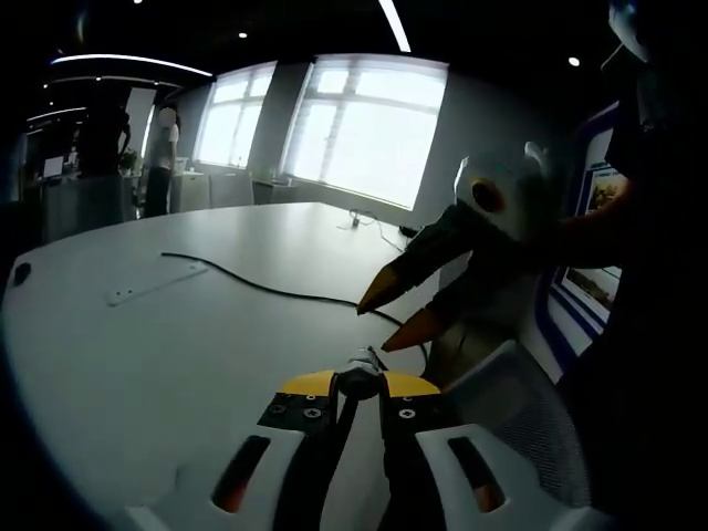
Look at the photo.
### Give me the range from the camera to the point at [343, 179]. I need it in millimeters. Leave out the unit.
2525

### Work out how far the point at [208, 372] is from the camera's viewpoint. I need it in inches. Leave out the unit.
10.6

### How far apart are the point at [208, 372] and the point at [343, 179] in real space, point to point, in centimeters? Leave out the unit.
253.6

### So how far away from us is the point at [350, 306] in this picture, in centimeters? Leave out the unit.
56.5

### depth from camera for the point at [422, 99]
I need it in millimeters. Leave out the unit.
1941

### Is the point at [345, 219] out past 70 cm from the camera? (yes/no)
yes

